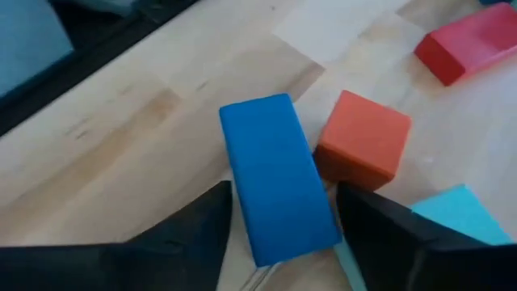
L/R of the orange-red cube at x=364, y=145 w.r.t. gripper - right
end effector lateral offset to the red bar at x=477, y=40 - 10.2 cm right
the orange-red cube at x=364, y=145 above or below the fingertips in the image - above
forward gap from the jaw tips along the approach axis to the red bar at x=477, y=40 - 5.4 cm
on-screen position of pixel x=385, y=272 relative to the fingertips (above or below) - below
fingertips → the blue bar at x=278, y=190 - 2.3 cm
